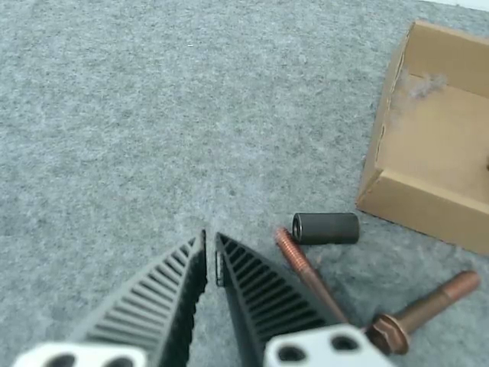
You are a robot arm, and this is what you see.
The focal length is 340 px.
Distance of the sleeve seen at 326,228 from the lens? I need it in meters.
0.187 meters
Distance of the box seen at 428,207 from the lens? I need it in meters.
0.187 meters
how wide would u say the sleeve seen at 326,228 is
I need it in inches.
0.7 inches
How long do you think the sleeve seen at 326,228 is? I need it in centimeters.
3.7 centimeters
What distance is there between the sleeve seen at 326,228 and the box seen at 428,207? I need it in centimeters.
5.6 centimeters
